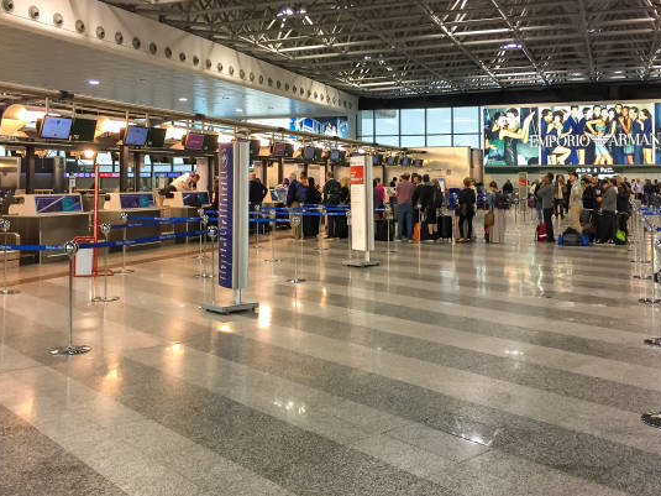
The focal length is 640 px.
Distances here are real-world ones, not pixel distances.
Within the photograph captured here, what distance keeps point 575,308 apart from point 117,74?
17.6 m

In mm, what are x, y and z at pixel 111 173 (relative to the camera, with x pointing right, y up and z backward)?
(-11577, 3924, -33900)

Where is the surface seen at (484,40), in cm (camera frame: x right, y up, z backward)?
(600, 806, -2480)

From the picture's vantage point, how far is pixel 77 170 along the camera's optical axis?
2892 cm

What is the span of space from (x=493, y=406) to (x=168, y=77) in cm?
1957

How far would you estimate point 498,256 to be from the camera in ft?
46.4

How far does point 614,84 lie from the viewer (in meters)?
36.4

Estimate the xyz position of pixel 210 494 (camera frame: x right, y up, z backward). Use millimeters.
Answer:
(-608, -1248, -3249)

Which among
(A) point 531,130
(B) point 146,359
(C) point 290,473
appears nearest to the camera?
(C) point 290,473

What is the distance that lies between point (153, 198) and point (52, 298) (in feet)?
27.7

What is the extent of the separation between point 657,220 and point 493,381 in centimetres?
2580

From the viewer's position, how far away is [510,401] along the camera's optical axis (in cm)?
467

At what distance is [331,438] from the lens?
13.0 ft

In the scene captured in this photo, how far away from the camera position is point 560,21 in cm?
2257

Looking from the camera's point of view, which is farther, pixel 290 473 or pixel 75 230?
pixel 75 230

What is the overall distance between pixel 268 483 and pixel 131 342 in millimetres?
3557

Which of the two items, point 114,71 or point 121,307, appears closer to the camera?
point 121,307

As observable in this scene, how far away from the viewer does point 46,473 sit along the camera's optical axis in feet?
11.4

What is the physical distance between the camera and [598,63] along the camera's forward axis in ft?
100

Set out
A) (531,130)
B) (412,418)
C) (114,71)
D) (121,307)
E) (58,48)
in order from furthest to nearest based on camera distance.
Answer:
(531,130)
(114,71)
(58,48)
(121,307)
(412,418)

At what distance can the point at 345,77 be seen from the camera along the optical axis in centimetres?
3234

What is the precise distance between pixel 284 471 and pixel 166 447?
0.81 m
